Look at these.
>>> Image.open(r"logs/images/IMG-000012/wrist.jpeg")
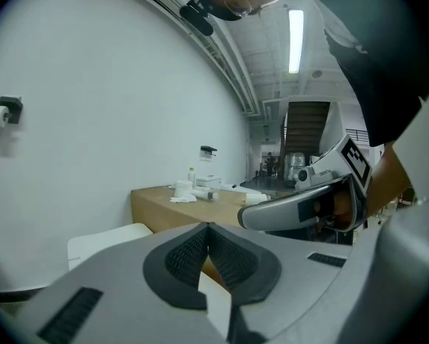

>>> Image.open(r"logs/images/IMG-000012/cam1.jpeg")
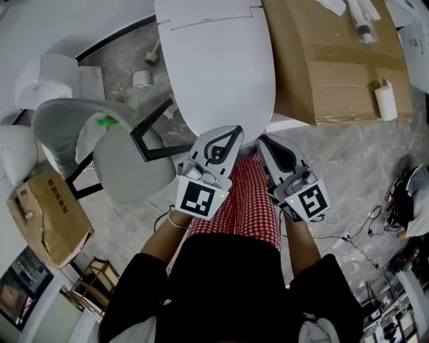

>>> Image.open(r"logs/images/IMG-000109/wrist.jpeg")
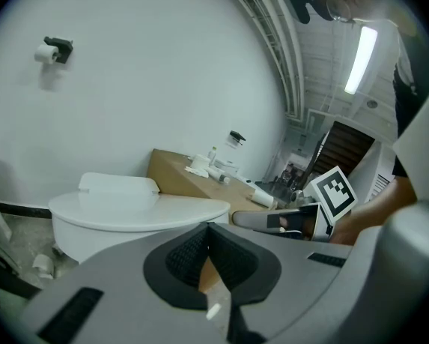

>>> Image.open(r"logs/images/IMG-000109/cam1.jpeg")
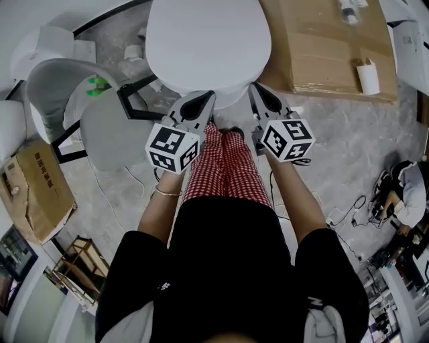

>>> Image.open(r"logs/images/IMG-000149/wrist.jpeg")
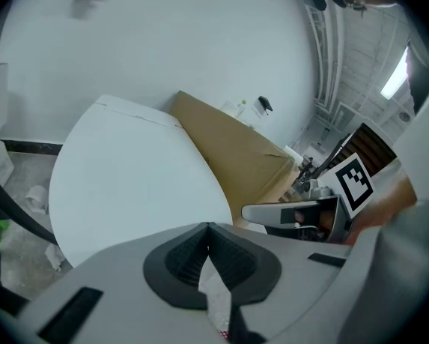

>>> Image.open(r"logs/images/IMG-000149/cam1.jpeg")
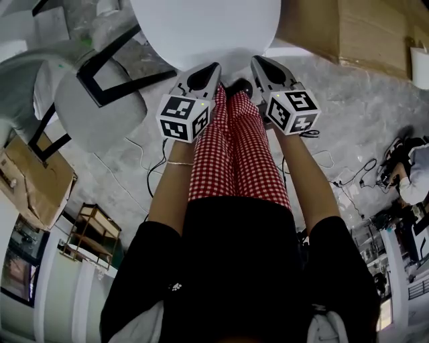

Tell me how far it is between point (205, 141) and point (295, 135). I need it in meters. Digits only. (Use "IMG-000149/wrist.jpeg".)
3.47

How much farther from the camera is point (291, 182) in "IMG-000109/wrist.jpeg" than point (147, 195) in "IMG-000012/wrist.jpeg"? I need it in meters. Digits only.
3.18

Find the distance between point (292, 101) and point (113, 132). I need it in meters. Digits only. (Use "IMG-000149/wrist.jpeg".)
2.36

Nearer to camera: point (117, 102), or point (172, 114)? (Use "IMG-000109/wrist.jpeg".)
point (117, 102)

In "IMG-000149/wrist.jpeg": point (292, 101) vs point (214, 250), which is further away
point (292, 101)

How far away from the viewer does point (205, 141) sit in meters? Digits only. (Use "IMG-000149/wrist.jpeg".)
0.44

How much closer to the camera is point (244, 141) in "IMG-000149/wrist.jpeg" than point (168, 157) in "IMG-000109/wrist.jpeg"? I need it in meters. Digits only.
0.36

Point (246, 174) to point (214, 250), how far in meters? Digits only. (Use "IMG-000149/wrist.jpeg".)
0.26

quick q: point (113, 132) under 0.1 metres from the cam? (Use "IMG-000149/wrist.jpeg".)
nope

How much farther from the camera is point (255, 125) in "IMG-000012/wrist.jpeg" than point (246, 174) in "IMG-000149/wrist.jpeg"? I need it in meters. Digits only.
3.82

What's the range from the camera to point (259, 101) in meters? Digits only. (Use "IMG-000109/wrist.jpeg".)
1.51

